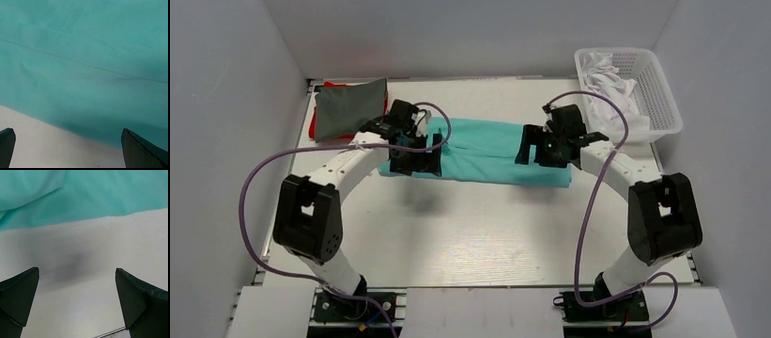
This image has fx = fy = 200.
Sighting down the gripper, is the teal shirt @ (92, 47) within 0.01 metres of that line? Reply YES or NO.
NO
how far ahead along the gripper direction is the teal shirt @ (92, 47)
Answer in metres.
0.090 metres
